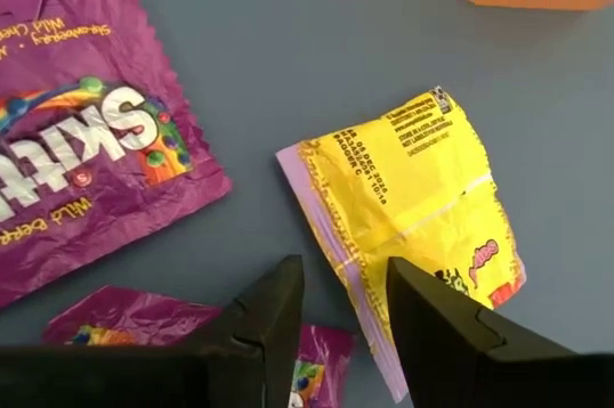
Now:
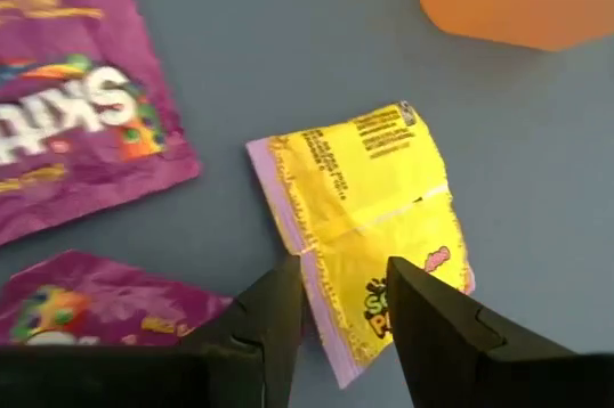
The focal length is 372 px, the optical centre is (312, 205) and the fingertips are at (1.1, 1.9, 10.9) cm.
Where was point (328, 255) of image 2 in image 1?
[371, 264]
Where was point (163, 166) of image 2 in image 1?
[191, 188]
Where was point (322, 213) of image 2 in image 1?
[362, 220]
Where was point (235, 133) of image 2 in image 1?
[262, 142]
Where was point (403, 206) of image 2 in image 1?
[447, 203]
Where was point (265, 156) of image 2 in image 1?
[297, 164]
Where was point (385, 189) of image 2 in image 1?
[426, 187]
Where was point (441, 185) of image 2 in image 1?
[484, 174]
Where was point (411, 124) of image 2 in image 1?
[447, 112]
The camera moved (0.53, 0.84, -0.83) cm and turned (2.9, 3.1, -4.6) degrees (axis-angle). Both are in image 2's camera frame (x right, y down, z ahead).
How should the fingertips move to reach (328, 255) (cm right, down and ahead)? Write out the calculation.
Same point in image 1: (371, 264)
Lens distortion: small
Without the rotation = (371, 264) rotated by (-2.9, -3.1, 4.6) degrees = (345, 287)
Parallax in y = 287 − 255 = 32 px
Pixels from centre = 287 − 205 = 82 px
Depth = (focal length × move down − pixels from centre × move ahead) / parallax = (372 × 0.84 − 82 × (-0.83)) / 32 = (312.48 − (-68.06)) / 32 = 380.54 / 32 = 11.9 cm
Right of the camera = (x − centre x) × depth / focal length = (328 − 312) × 11.9 / 372 = 0.5 cm
Down from the camera = (y − centre y) × depth / focal length = (255 − 205) × 11.9 / 372 = 1.6 cm
From the fingertips = (right, down, depth) − fingertips = (0.5, 1.6, 11.9) − (1.1, 1.9, 10.9) = (-0.6, -0.3, 1.0) cm
Is that point where the fingertips would close? maybe
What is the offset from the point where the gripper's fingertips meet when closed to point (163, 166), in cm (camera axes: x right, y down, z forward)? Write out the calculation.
Same point in image 1: (191, 188)
Lens distortion: small
Without the rotation = (191, 188) rotated by (-2.9, -3.1, 4.6) degrees = (170, 196)
Parallax in y = 196 − 166 = 30 px
Pixels from centre = 196 − 205 = -9 px
Depth = (focal length × move down − pixels from centre × move ahead) / parallax = (372 × 0.84 − (-9) × (-0.83)) / 30 = (312.48 − 7.47) / 30 = 305.01 / 30 = 10.2 cm
Right of the camera = (x − centre x) × depth / focal length = (163 − 312) × 10.2 / 372 = -4.1 cm
Down from the camera = (y − centre y) × depth / focal length = (166 − 205) × 10.2 / 372 = -1.1 cm
From the fingertips = (right, down, depth) − fingertips = (-4.1, -1.1, 10.2) − (1.1, 1.9, 10.9) = (-5.2, -3.0, -0.7) cm
Is that point where the fingertips would close? no
